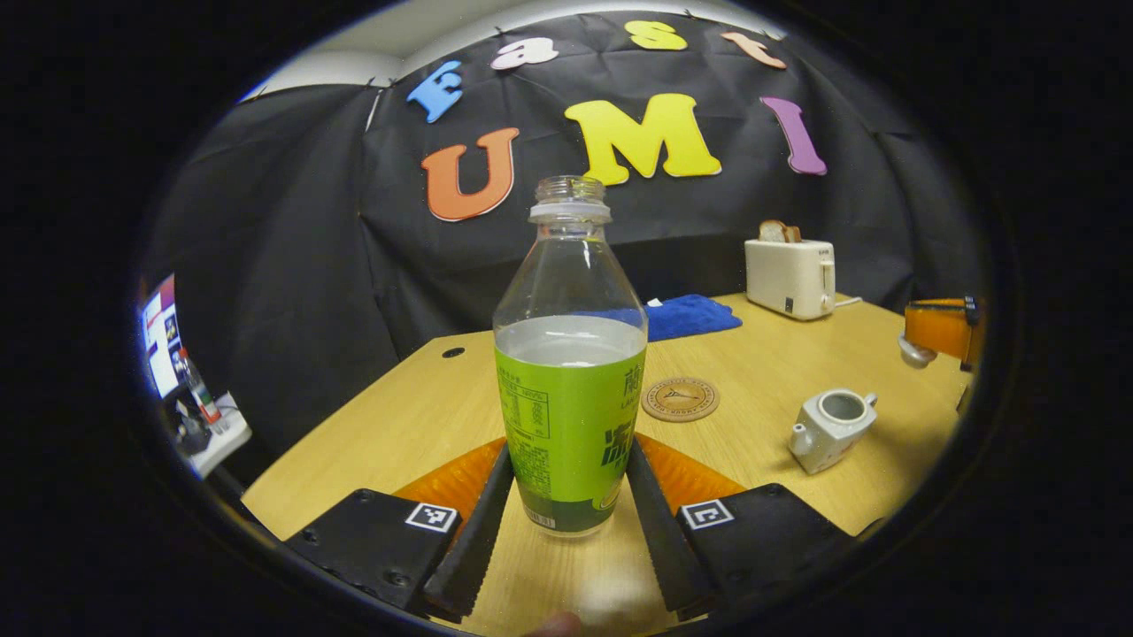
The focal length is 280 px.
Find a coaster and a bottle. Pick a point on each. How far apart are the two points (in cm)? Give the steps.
Coaster: at (682, 399), depth ≈ 26.8 cm
Bottle: at (568, 319), depth ≈ 9.1 cm
Difference across the image ≈ 15.1 cm
Depth difference = 26.8 - 9.1 = 17.7 cm
Distance = sqrt(difference across the image^2 + depth difference^2) = sqrt(15.1^2 + 17.7^2) = 23.3 cm
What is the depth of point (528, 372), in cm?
9.3
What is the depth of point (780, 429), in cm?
18.2
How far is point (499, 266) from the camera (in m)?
0.647
